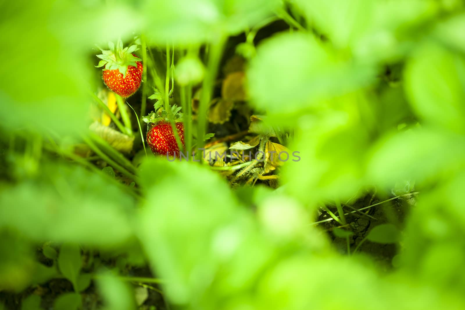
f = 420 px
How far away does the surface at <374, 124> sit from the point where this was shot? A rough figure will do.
Around 21 centimetres.
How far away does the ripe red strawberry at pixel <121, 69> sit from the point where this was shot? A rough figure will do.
Around 32 centimetres.
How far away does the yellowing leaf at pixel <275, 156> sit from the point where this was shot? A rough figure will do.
Around 31 centimetres.
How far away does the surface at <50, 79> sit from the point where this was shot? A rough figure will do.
Around 17 centimetres.
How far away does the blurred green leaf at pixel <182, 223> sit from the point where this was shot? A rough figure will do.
Around 18 centimetres.
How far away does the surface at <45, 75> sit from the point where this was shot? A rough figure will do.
Around 17 centimetres.
